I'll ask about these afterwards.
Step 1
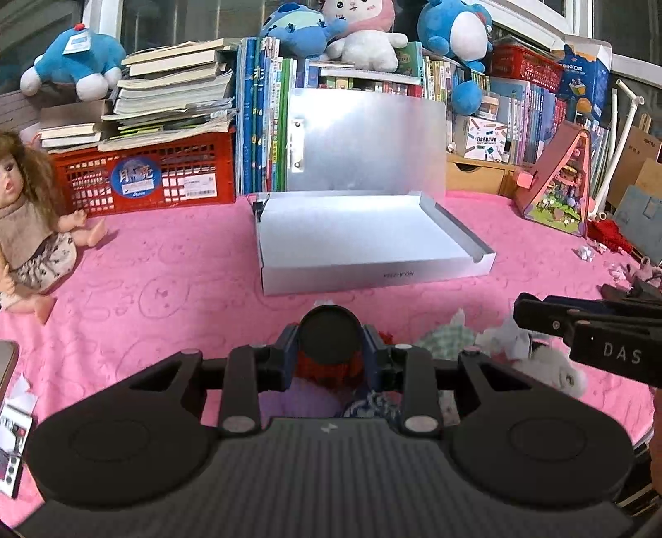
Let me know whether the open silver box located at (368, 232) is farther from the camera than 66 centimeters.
no

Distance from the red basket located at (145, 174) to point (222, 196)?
About 15.5 centimeters, straight-line.

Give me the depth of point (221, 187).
I'd estimate 51.6 centimeters.

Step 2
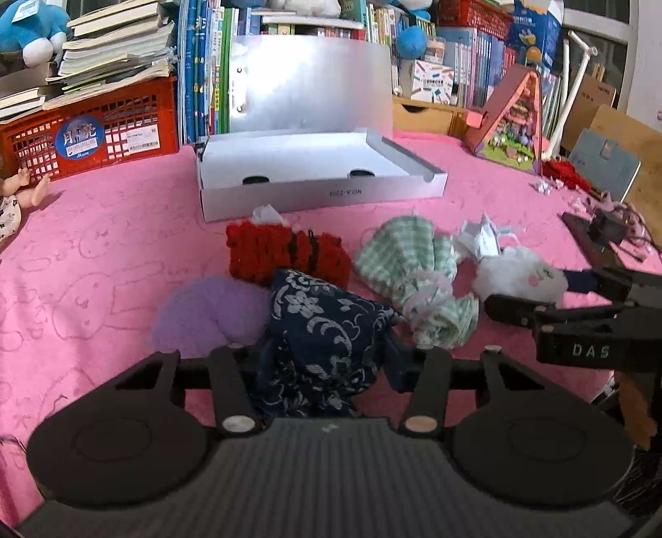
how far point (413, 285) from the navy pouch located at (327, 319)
That's roughly 8.1 centimeters.

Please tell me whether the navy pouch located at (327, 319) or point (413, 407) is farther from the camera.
I'd go with the navy pouch located at (327, 319).

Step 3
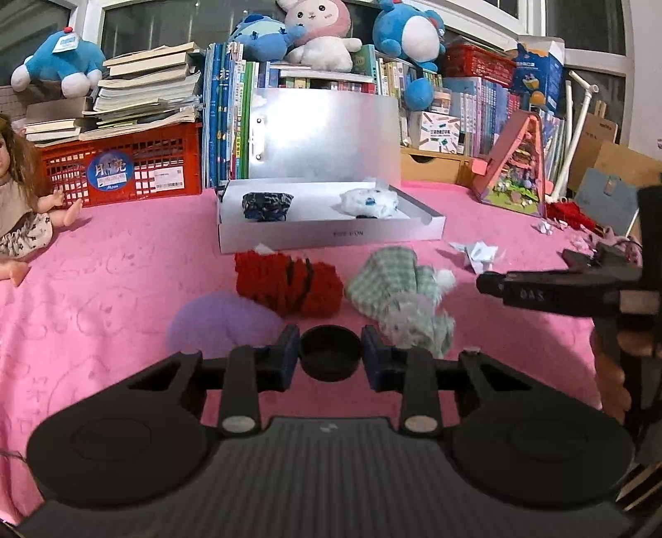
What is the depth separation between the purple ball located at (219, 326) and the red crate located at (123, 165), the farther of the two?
Depth difference is 29.0 centimeters.

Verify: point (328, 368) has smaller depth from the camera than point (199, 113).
yes

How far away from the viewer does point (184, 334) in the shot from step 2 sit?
Approximately 14.4 centimeters.

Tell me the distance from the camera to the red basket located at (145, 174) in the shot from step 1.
It's 46.8 centimeters away.

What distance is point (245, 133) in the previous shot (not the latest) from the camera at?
Approximately 45.0 centimeters.

